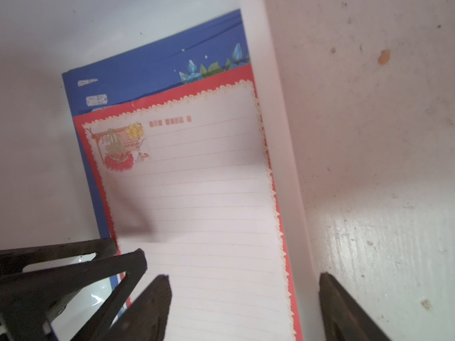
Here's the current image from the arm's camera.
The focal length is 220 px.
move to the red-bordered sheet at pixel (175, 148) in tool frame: 55 mm left, 19 mm up and 94 mm forward
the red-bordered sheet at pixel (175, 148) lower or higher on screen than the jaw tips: higher
